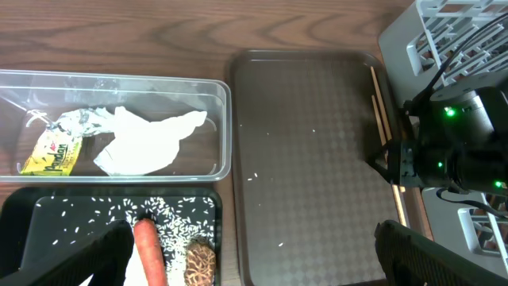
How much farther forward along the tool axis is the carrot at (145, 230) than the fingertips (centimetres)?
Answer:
About 18.2 cm
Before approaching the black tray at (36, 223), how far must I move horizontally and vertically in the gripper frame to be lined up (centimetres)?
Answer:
Left by 29.9 cm; down by 17.9 cm
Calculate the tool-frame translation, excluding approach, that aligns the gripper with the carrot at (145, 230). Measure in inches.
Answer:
Left by 5.7 in; down by 7.1 in
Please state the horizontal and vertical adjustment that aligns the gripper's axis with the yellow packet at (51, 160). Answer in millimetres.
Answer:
Left by 261 mm; down by 91 mm
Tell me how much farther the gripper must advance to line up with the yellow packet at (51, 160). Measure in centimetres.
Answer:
About 21.2 cm
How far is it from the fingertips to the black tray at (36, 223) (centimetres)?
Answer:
About 39.8 cm
